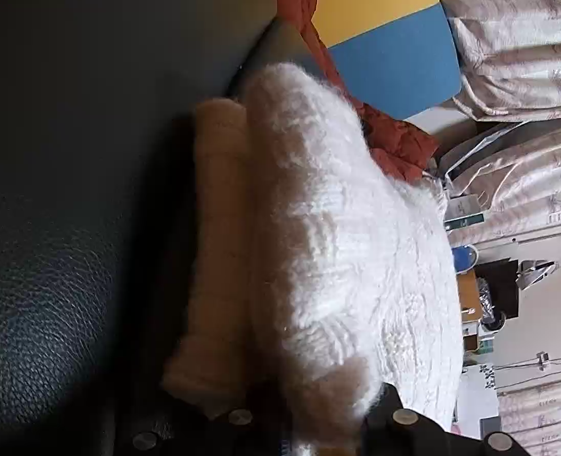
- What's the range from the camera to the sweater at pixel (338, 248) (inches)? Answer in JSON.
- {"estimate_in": 4.2}
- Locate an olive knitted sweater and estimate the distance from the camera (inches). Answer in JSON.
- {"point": null, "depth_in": null}
